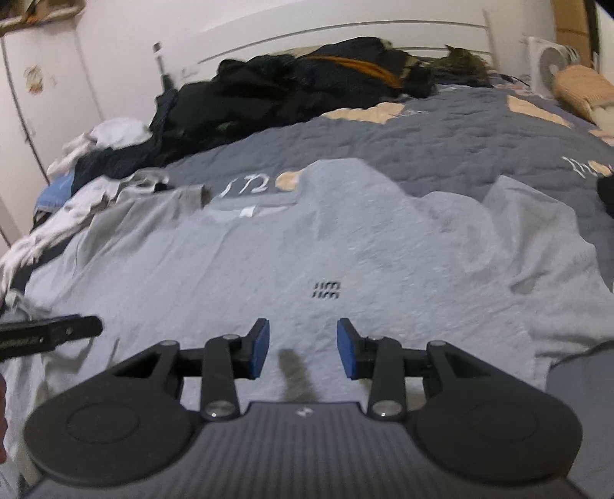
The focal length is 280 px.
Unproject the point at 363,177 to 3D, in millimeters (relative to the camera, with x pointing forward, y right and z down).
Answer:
(268, 59, -79)

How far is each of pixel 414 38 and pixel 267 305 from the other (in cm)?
160.9

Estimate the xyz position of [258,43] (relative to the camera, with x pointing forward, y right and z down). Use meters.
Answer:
(1.288, -0.255, -1.228)

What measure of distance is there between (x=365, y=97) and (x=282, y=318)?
69.4 cm

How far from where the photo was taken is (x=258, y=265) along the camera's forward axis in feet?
0.845

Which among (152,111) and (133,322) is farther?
(152,111)

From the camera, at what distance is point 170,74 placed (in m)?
1.530

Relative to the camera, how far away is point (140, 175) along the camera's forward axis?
45.1cm

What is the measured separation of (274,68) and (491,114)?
57.3 cm

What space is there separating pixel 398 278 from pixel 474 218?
0.109 metres

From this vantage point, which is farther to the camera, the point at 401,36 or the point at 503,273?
the point at 401,36

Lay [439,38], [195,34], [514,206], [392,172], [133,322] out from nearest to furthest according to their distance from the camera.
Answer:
1. [514,206]
2. [133,322]
3. [392,172]
4. [439,38]
5. [195,34]

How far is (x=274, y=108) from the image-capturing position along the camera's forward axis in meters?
0.633

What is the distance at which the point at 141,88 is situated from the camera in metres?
1.619

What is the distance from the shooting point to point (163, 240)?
32.4 centimetres

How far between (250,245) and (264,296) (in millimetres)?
76

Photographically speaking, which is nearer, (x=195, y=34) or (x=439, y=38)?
(x=439, y=38)

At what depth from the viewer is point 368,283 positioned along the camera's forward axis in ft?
0.698

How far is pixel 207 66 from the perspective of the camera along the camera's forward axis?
143.5 cm

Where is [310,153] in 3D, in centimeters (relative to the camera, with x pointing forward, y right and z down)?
(46.1, 1.2, -17.6)

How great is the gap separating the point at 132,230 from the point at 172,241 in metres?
0.078

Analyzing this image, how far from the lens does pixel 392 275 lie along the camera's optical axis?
0.211m

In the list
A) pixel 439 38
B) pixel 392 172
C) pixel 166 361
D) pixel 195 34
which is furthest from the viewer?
pixel 195 34
